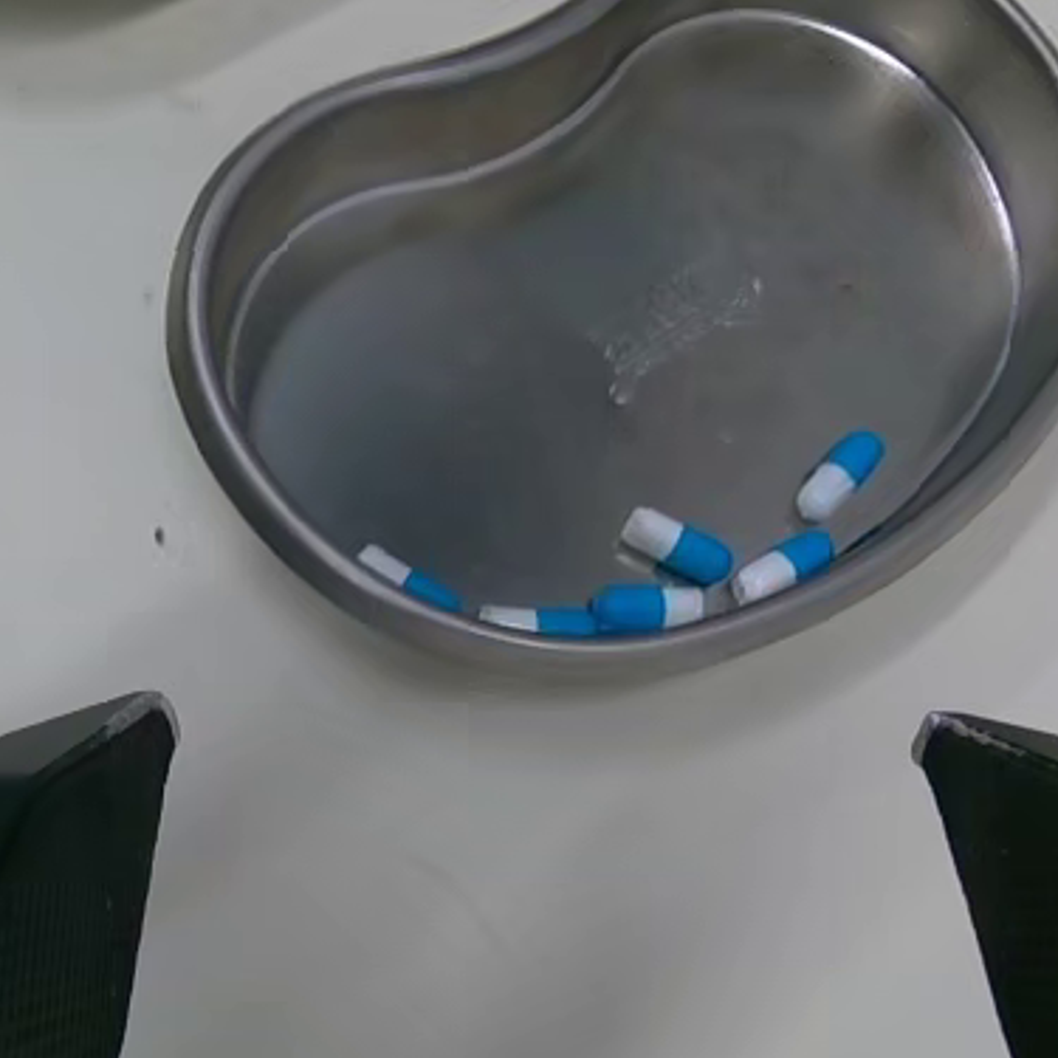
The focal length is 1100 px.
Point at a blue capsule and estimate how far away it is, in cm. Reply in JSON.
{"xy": [633, 607], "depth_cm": 17.5}
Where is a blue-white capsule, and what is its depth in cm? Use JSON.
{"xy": [797, 551], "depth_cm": 18.3}
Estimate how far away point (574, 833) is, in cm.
17.3
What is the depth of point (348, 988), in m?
0.16
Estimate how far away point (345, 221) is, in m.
0.19
